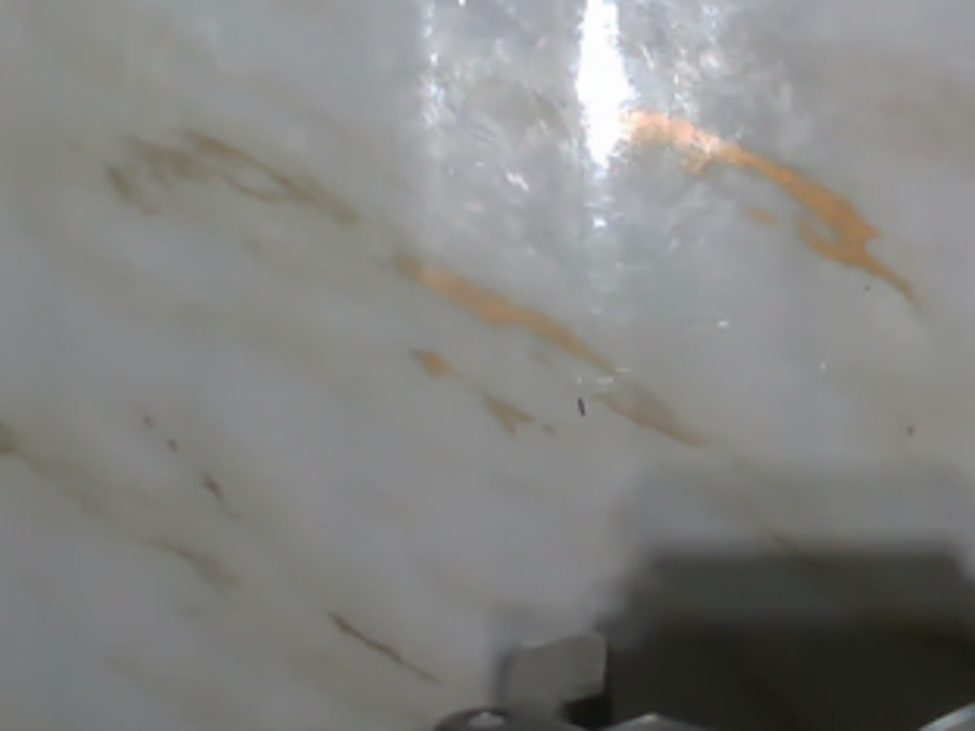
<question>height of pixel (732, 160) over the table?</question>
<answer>0.0 inches</answer>
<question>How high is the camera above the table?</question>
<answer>16.8 inches</answer>
